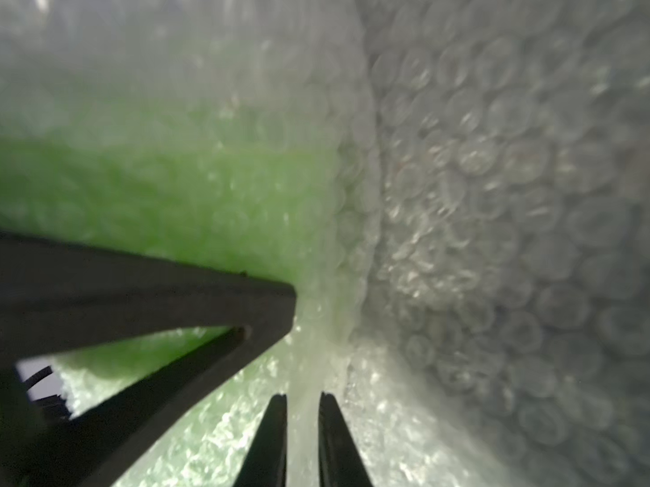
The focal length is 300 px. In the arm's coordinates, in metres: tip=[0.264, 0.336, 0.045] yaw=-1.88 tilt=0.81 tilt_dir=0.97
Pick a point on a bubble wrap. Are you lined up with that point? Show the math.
Bubble wrap: at (542, 365)
Where the gripper would land if lowered straight down: (362, 365)
Gap right in the picture ≈ 0.053 m
Gap up in the picture ≈ 0.026 m
Picture right, in the arm's axes = (cos(yaw), sin(yaw)) = (cos(-1.88), sin(-1.88)) = (-0.304, -0.953)
Picture up, in the arm's axes = (-sin(yaw), cos(yaw)) = (0.953, -0.304)
Move = gap right · picture right + gap up · picture up = 0.053 · (-0.304, -0.953) + 0.026 · (0.953, -0.304) = (0.009, -0.058) m
Goal = tip + move = (0.264, 0.336) + (0.009, -0.058) = (0.273, 0.278) m
Length of the move = √(0.009² + (-0.058)²) = 0.059 m
Lined up (within 0.02 m)? 0.059 ≥ 0.02, so no
